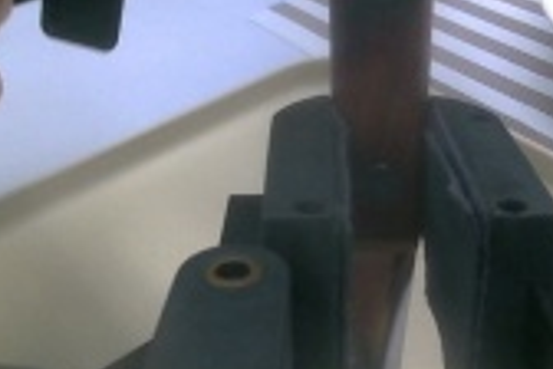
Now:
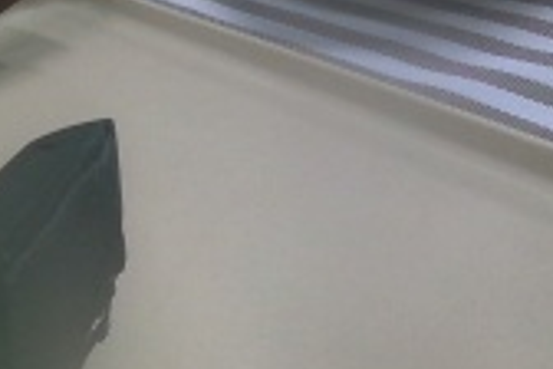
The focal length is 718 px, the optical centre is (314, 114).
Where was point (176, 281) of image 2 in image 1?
out of view
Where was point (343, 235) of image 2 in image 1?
out of view
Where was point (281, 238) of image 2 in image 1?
out of view
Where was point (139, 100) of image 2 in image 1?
hidden
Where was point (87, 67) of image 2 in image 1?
hidden
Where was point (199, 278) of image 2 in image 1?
out of view
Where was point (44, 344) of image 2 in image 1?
on the gripper
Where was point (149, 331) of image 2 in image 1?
out of view
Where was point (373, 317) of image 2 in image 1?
out of view
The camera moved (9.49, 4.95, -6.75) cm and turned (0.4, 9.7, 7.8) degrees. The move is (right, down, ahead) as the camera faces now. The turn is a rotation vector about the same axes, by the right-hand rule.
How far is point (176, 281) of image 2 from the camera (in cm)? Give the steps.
Match in image 1: out of view, so can't triangulate
Depth ≈ 20.5 cm
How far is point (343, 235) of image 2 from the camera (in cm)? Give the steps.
Match in image 1: out of view, so can't triangulate
Depth ≈ 21.1 cm
